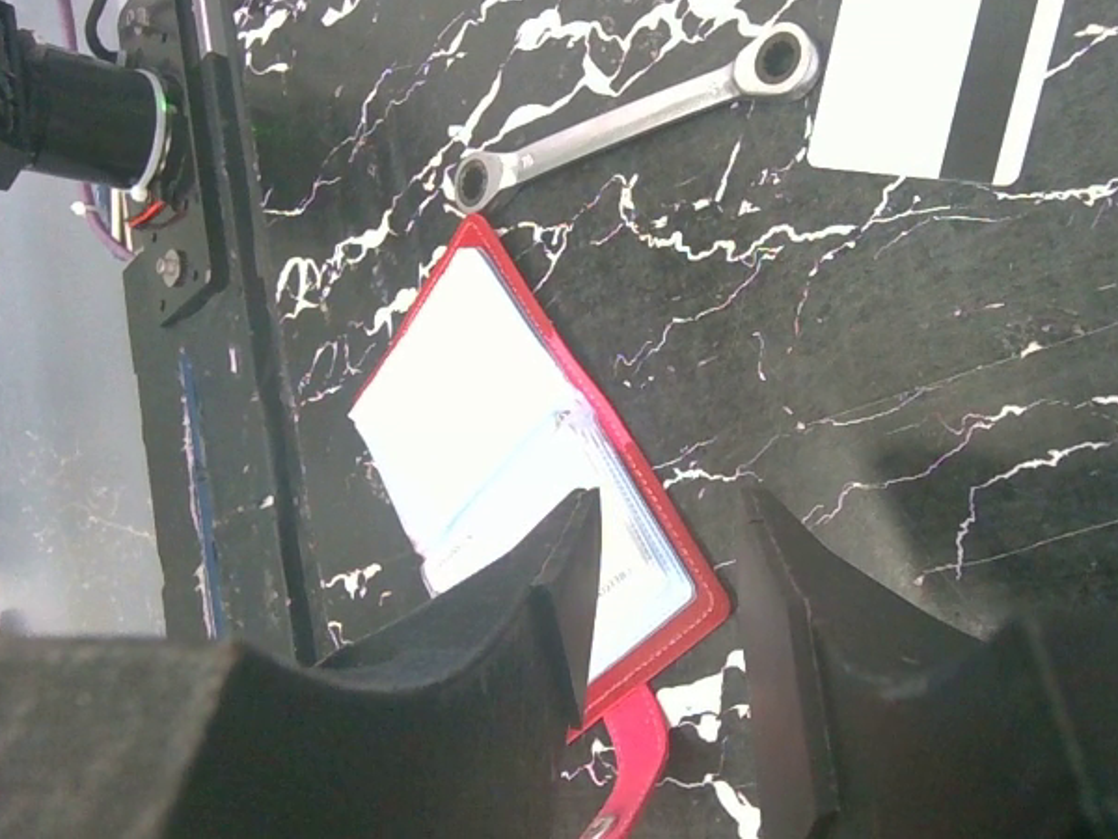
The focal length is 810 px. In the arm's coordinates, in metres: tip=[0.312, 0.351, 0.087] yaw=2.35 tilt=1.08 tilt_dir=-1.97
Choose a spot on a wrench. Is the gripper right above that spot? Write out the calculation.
Wrench: at (772, 73)
Spot straight below the gripper: (825, 490)
Gap right in the picture ≈ -0.009 m
Gap up in the picture ≈ 0.109 m
Picture right, in the arm's axes = (cos(yaw), sin(yaw)) = (cos(2.35), sin(2.35)) = (-0.703, 0.711)
Picture up, in the arm's axes = (-sin(yaw), cos(yaw)) = (-0.711, -0.703)
Move = gap right × picture right + gap up × picture up = -0.009 × (-0.703, 0.711) + 0.109 × (-0.711, -0.703) = (-0.071, -0.083) m
Target = tip + move = (0.312, 0.351) + (-0.071, -0.083) = (0.241, 0.268) m
Distance to move = √((-0.071)² + (-0.083)²) = 0.109 m
Lined up (within 0.02 m)? 0.109 ≥ 0.02, so no
